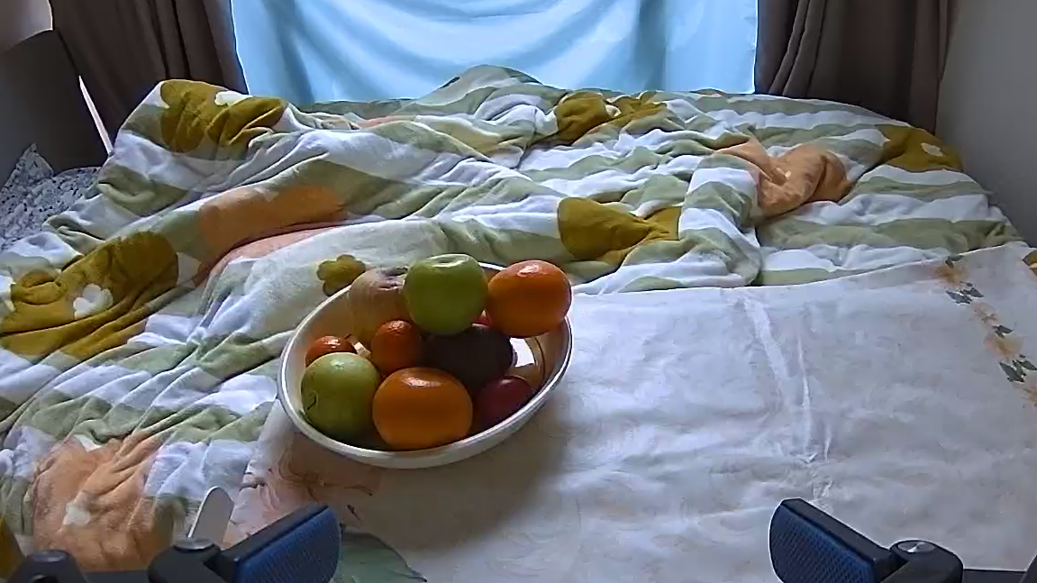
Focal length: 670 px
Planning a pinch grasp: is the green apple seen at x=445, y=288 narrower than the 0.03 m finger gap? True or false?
False.
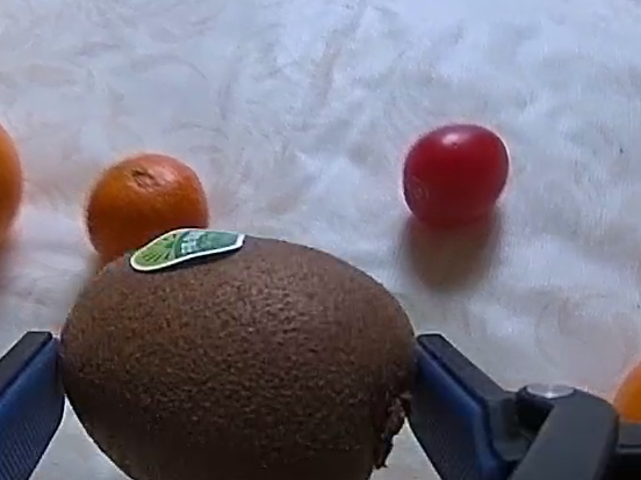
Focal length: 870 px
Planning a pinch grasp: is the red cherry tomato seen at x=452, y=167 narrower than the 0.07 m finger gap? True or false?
True.
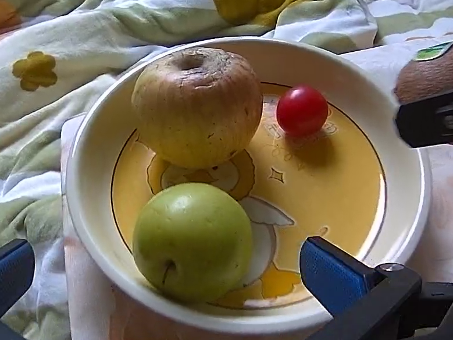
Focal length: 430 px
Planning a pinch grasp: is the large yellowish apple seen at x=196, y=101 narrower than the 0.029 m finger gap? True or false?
False.
